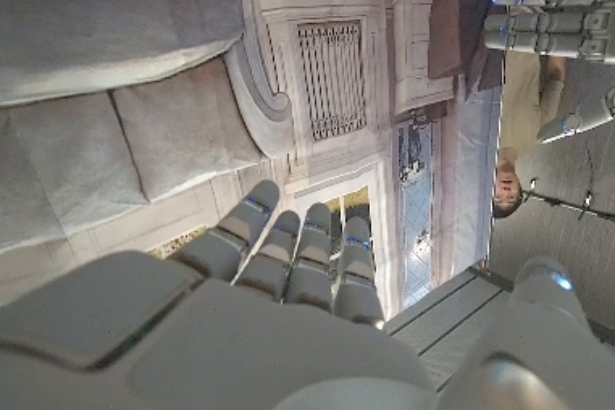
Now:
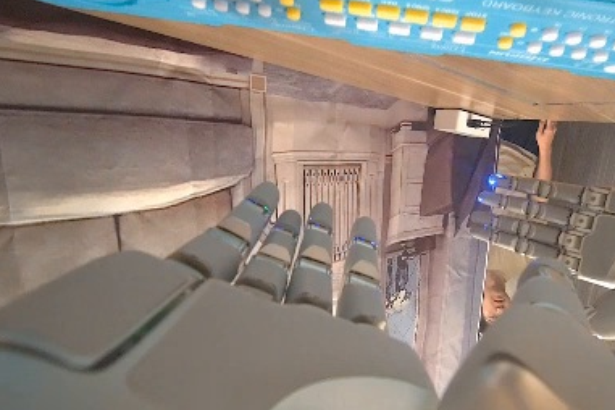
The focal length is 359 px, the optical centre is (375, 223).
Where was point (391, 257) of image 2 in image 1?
[402, 127]
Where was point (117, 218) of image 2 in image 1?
[111, 94]
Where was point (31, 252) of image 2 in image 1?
[33, 134]
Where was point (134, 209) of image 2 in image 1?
[127, 82]
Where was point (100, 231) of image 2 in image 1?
[98, 109]
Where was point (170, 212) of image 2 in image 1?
[165, 85]
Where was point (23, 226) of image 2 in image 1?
[16, 107]
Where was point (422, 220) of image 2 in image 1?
[430, 84]
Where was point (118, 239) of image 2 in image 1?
[118, 117]
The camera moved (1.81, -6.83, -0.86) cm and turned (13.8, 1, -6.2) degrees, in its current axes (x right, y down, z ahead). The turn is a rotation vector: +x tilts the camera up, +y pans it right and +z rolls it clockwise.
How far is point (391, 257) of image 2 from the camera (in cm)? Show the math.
Same point in image 1: (402, 127)
Lens distortion: small, but non-square pixels can throw off triangulation
Depth by eye ≈ 82.5 cm
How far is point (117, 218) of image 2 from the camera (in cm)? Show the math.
Same point in image 1: (111, 94)
Lens distortion: small, but non-square pixels can throw off triangulation
Depth by eye ≈ 48.4 cm
